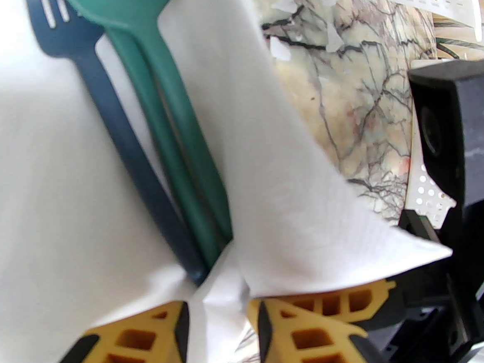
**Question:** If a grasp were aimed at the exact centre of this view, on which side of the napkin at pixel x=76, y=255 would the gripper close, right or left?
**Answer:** right

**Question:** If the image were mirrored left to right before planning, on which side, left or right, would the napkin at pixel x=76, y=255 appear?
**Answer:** right

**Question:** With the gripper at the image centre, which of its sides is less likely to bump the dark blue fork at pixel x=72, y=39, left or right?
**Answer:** right

